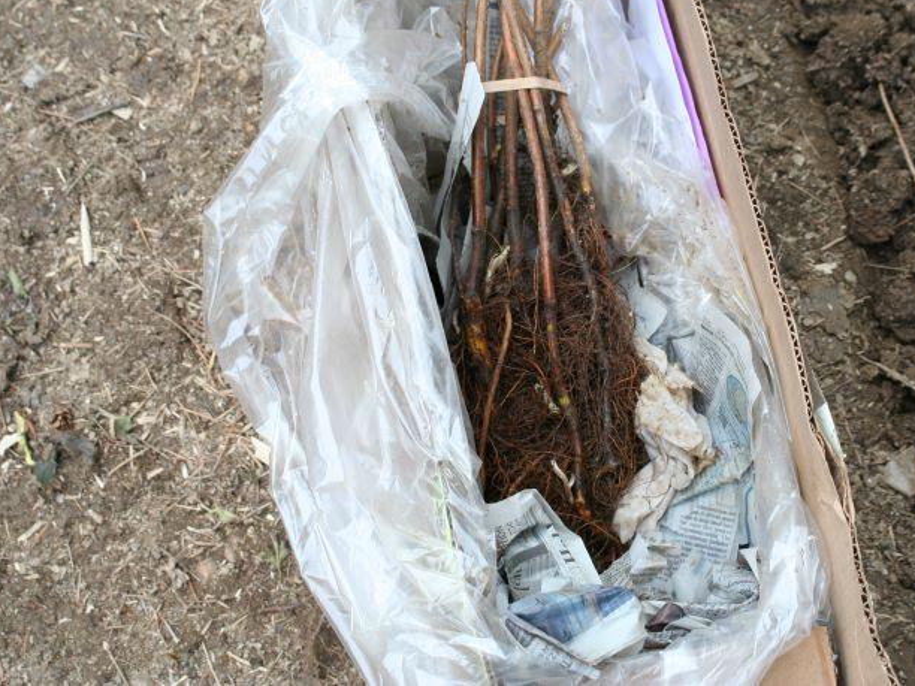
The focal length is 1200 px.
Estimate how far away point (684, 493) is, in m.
0.84
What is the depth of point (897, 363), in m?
0.97
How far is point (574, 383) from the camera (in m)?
0.86
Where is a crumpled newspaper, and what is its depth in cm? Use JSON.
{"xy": [663, 443], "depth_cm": 84.3}
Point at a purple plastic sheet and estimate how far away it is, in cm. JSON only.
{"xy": [675, 53], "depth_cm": 89.0}
